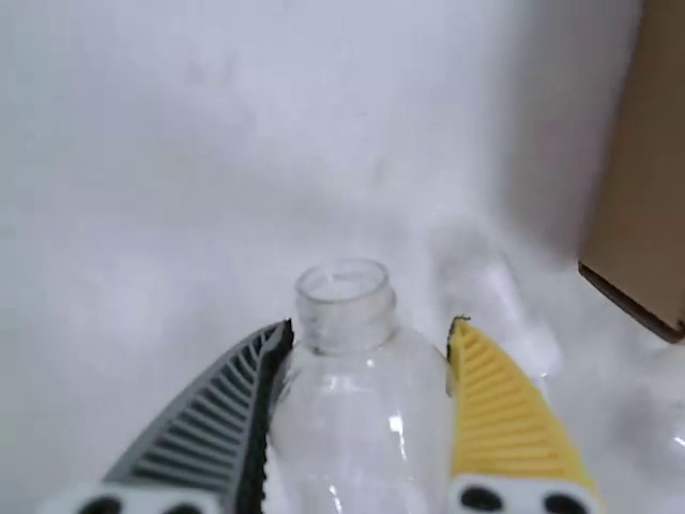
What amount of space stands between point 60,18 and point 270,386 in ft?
0.43

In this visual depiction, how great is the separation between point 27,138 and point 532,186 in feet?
0.55

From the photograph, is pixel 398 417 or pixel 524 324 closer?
pixel 398 417

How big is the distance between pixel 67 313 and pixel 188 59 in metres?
0.10

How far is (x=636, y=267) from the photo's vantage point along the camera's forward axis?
0.14m

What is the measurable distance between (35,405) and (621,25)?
24.8 centimetres

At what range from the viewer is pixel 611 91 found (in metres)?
0.15

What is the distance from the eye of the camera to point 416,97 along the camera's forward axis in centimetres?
15.5

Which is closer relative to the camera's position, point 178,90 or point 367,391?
point 367,391

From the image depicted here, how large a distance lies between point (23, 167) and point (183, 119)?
0.06 m

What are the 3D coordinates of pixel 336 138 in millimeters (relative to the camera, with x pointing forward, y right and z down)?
(158, -2, -40)

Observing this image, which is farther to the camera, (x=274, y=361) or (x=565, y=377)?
(x=565, y=377)

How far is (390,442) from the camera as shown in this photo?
0.10m

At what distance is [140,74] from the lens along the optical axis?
153 mm

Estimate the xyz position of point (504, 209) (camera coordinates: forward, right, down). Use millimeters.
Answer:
(165, 55, -18)

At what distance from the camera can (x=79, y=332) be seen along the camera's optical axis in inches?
7.16

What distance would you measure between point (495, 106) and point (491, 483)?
4.64 inches

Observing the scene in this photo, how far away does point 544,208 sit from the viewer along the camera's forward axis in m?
0.16

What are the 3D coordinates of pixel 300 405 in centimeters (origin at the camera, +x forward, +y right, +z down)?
(10.2, -0.9, 3.1)

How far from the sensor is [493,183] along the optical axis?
162 millimetres

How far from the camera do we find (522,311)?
0.18 meters
